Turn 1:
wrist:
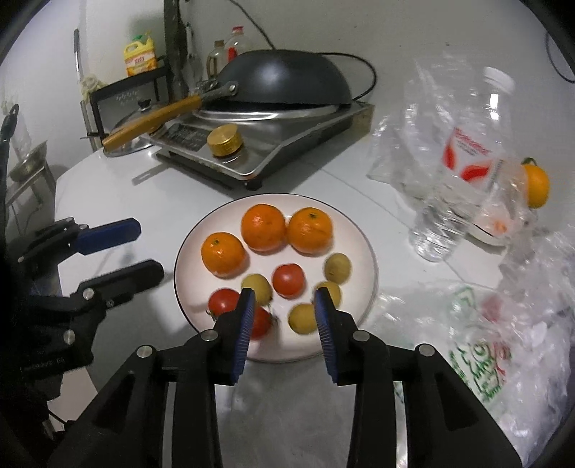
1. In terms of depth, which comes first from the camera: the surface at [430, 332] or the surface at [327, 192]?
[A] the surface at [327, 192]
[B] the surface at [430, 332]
[B]
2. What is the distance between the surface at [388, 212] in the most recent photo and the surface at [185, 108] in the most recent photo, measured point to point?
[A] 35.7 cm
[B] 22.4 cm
[A]
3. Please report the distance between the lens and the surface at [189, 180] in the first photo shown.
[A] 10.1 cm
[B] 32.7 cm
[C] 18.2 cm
[B]
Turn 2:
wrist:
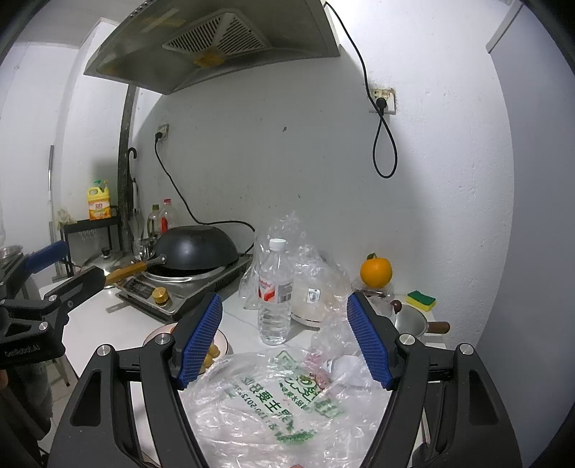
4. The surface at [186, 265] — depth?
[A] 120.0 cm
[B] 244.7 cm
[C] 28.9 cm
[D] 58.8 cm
[D]
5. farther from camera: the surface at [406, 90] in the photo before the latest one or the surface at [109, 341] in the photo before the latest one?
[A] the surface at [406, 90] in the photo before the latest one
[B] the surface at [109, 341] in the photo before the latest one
[A]
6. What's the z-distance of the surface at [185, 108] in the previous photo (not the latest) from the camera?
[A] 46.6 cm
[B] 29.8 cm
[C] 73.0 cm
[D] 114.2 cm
[B]
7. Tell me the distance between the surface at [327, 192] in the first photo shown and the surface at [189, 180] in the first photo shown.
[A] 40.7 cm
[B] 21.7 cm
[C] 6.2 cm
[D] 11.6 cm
[B]
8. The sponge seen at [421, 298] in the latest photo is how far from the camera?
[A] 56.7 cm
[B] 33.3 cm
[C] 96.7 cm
[A]
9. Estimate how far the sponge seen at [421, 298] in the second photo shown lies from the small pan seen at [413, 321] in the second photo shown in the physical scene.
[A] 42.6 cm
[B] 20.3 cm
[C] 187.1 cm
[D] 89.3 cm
[B]
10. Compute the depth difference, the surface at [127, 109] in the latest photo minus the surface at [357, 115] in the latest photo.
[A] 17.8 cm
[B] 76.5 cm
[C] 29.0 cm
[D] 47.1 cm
[C]
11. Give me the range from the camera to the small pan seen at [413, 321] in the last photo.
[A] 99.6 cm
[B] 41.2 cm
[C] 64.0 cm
[B]
